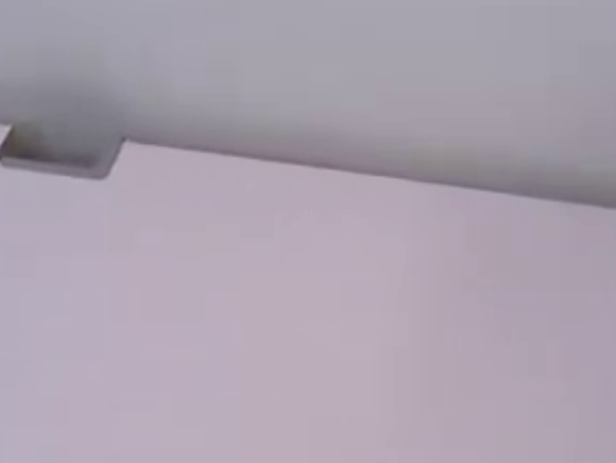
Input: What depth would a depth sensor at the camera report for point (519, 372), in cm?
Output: roughly 36.5cm
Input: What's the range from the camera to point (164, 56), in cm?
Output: roughly 45.4cm
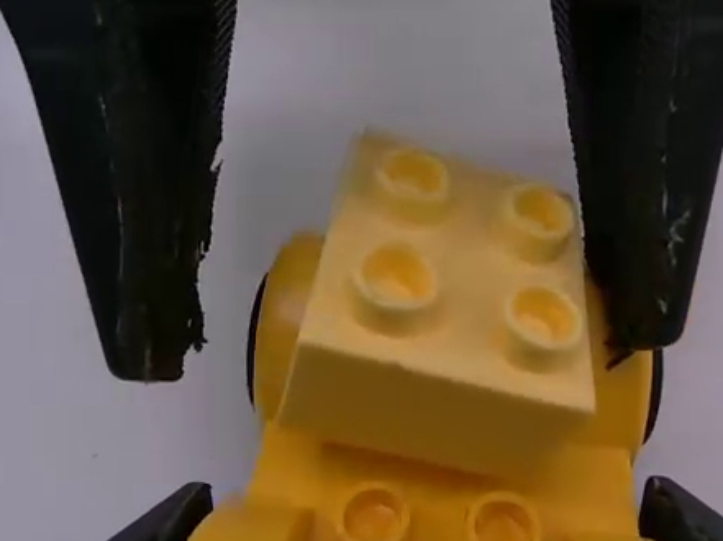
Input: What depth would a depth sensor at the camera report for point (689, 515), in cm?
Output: roughly 7.4cm
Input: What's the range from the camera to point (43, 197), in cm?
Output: roughly 16.6cm
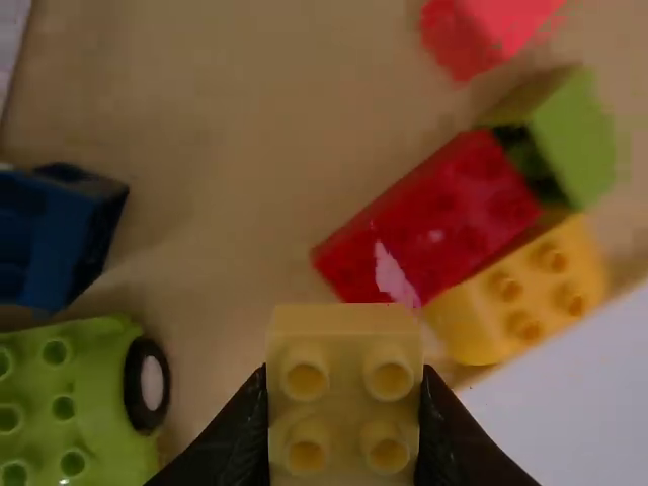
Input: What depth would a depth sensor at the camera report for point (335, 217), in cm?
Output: roughly 13.5cm
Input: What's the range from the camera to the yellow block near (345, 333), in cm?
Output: roughly 8.2cm
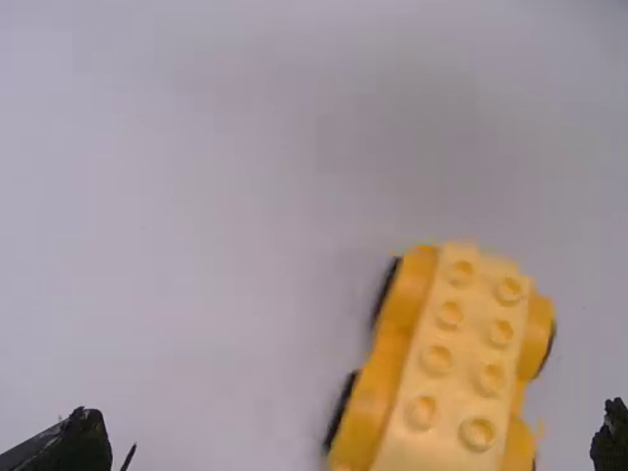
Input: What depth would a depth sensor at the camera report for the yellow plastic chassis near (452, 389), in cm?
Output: roughly 13.6cm
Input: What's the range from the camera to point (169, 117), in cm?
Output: roughly 24.5cm
